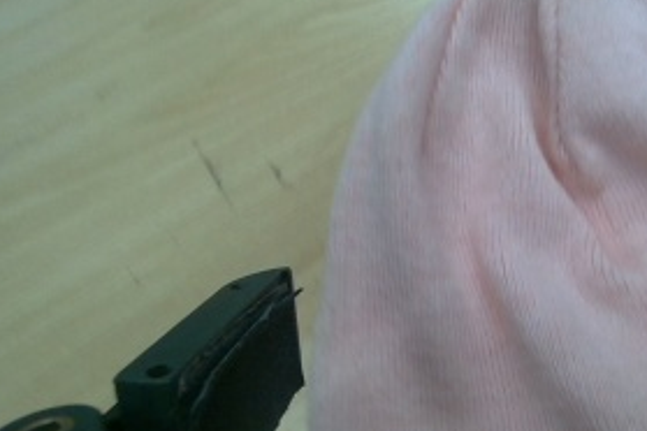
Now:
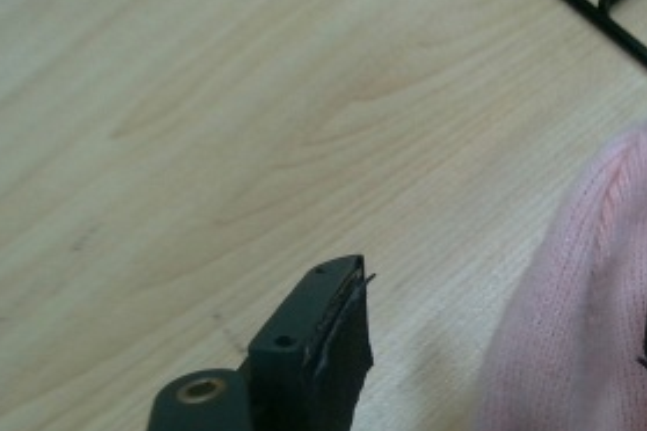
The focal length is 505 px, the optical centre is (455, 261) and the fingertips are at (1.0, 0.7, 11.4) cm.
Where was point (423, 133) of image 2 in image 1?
[372, 35]
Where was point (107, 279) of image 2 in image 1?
[120, 116]
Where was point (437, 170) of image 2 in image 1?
[376, 57]
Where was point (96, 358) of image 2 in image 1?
[100, 166]
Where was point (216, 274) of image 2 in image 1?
[201, 116]
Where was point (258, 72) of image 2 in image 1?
out of view
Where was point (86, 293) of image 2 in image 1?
[103, 124]
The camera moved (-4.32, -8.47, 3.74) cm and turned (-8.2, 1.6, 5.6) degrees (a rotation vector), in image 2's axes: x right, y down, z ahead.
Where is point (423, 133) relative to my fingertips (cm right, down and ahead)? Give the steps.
Same point in image 1: (372, 35)
Lens distortion: small
With the camera's turn undone = (372, 35) rotated by (8.2, -1.6, -5.6) degrees = (323, -49)
Shift in y = -49 - 133 = -182 px
Pixels from centre = -49 - 261 = -310 px
Depth = (focal length * move down - pixels from centre * move ahead) / shift = (505 * (-8.47) - (-310) * 3.74) / (-182) = (-4277.35 - (-1159.4)) / (-182) = -3117.95 / (-182) = 17.1 cm
Right of the camera = (x - centre x) * depth / focal length = (423 - 455) * 17.1 / 505 = -1.1 cm
Down from the camera = (y - centre y) * depth / focal length = (133 - 261) * 17.1 / 505 = -4.3 cm
From the fingertips = (right, down, depth) - fingertips = (-1.1, -4.3, 17.1) - (1.0, 0.7, 11.4) = (-2.1, -5.0, 5.7) cm
Between the fingers? no
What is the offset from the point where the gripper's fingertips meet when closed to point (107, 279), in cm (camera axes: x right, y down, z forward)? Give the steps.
Same point in image 1: (120, 116)
Lens distortion: small
With the camera's turn undone = (120, 116) rotated by (8.2, -1.6, -5.6) degrees = (65, 67)
Shift in y = 67 - 279 = -212 px
Pixels from centre = 67 - 261 = -194 px
Depth = (focal length * move down - pixels from centre * move ahead) / shift = (505 * (-8.47) - (-194) * 3.74) / (-212) = (-4277.35 - (-725.56)) / (-212) = -3551.79 / (-212) = 16.8 cm
Right of the camera = (x - centre x) * depth / focal length = (107 - 455) * 16.8 / 505 = -11.6 cm
Down from the camera = (y - centre y) * depth / focal length = (279 - 261) * 16.8 / 505 = 0.6 cm
From the fingertips = (right, down, depth) - fingertips = (-11.6, 0.6, 16.8) - (1.0, 0.7, 11.4) = (-12.6, -0.1, 5.4) cm
Between the fingers? no
